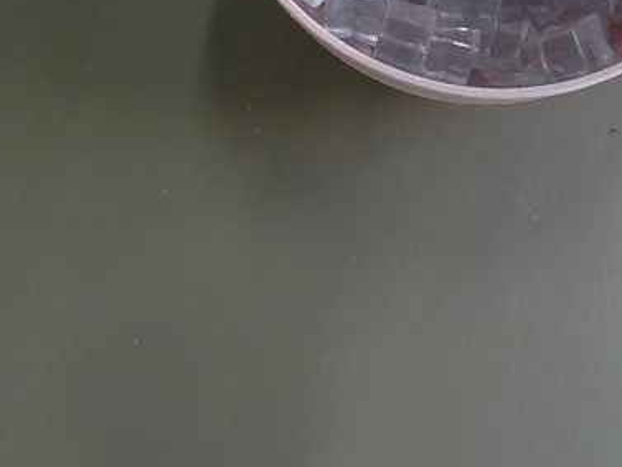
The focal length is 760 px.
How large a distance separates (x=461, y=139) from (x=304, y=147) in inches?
2.84

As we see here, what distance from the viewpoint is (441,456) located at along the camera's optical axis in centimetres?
33.4

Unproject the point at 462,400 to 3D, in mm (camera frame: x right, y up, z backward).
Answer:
(67, -74, -335)

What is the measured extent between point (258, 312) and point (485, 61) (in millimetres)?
147

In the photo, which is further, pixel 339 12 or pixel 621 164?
pixel 621 164

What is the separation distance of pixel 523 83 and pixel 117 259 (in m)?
0.192

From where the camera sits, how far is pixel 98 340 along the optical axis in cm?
34.6

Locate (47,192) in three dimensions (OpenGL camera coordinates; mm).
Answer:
(-118, 19, -353)

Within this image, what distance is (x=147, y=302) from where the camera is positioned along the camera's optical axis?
0.347 m

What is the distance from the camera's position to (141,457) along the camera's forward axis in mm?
341

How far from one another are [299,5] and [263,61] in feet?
0.218

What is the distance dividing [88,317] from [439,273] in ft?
0.516

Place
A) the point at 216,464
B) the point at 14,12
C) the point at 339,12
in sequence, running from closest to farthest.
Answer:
the point at 339,12
the point at 216,464
the point at 14,12

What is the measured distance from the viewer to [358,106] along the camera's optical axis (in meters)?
0.349

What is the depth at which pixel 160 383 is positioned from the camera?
34.3 cm

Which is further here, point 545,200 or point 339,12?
point 545,200

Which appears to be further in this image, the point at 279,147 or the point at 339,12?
the point at 279,147

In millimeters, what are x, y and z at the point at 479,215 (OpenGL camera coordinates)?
(76, 8, -342)

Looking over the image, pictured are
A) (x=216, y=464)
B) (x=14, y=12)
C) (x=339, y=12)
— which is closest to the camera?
(x=339, y=12)

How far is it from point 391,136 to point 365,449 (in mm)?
140

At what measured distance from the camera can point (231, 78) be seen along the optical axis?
354 mm

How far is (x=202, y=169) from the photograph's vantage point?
1.150 feet

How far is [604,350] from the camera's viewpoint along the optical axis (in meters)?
0.333
